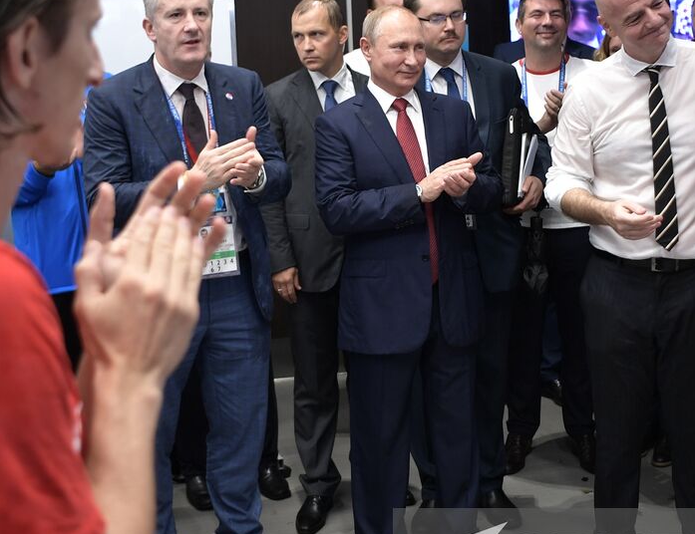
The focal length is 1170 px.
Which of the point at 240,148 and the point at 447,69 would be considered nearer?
the point at 240,148

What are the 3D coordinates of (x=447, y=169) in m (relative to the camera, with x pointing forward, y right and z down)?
(3.13, 0.27, -0.26)

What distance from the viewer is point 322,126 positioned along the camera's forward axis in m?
3.31

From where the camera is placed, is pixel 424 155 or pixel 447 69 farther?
pixel 447 69

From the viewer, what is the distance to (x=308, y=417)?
4.04 m

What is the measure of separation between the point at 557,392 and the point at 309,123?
1.75 meters

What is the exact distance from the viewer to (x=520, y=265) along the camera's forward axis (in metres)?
3.80

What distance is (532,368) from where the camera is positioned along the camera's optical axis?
14.0ft

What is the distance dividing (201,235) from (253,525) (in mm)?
2420

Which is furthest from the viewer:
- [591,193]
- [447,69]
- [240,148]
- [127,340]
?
[447,69]

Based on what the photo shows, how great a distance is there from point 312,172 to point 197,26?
3.28ft

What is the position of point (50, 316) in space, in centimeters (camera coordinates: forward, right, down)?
(81, -20, 3)

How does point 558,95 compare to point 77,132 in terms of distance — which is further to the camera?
point 558,95

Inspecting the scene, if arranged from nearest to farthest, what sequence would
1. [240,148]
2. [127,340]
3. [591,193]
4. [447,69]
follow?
[127,340]
[240,148]
[591,193]
[447,69]

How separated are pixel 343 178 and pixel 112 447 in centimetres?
242

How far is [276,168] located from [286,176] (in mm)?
45

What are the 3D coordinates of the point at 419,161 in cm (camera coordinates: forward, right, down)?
(336, 21, -30)

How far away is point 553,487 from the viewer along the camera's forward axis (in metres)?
4.13

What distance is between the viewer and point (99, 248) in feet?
3.23

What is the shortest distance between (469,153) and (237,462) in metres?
1.12

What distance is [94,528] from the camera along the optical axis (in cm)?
80

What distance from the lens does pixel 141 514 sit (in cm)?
87

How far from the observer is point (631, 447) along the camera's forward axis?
10.4 feet
